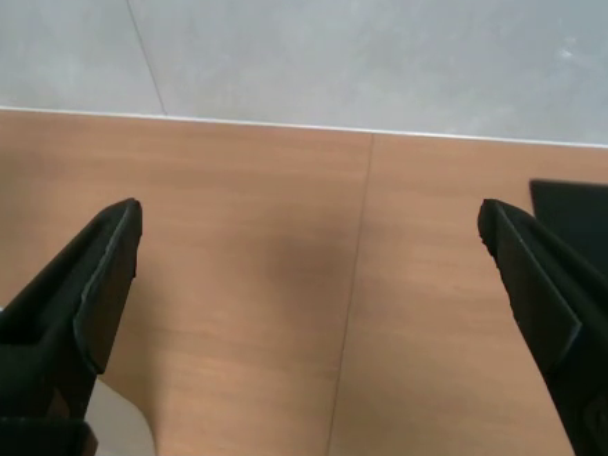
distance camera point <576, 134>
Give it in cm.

Approximately 57.2 cm

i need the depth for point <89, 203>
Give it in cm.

Approximately 59.1 cm

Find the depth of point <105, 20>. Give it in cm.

Approximately 54.5 cm

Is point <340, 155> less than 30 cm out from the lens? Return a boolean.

False

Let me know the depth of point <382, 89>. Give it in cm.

Approximately 56.4 cm

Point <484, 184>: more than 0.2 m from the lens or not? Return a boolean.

True

